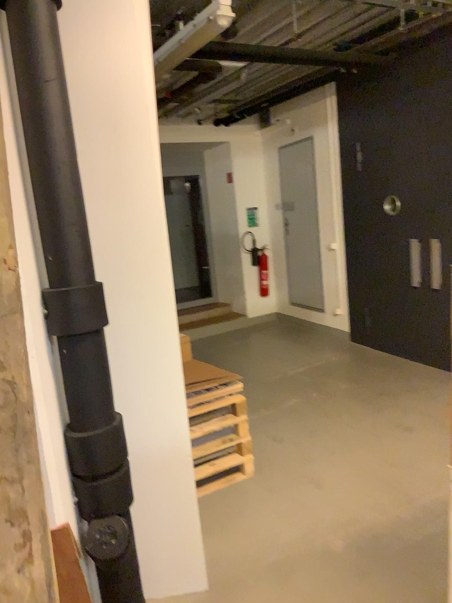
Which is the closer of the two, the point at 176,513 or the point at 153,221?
the point at 153,221

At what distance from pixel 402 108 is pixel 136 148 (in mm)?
3553

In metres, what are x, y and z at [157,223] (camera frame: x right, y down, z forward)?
(-0.26, -0.27, 1.93)

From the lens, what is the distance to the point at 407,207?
15.3 ft

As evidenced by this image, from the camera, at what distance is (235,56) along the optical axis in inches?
149

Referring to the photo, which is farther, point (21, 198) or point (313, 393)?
point (313, 393)

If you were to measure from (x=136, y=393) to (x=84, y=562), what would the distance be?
62 cm

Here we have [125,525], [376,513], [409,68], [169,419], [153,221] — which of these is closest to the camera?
[125,525]

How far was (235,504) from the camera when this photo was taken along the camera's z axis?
2.79 m

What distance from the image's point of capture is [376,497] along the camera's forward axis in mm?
2725

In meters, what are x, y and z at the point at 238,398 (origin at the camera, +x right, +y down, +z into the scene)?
(0.08, 0.62, 3.03)

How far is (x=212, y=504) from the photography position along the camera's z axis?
9.23ft

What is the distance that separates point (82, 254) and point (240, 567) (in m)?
1.63

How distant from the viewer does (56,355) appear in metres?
1.63

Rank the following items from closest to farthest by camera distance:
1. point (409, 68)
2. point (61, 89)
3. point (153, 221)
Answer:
point (61, 89), point (153, 221), point (409, 68)

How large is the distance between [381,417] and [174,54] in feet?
9.61

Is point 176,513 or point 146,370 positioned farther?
point 176,513

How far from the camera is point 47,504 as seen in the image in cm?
146

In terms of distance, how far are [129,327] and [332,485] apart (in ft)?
5.49

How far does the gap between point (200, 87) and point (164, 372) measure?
3.70 meters

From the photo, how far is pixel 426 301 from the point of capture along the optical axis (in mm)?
4613

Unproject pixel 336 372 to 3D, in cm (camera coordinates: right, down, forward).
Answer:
(107, 74, 480)

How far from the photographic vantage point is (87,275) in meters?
1.62
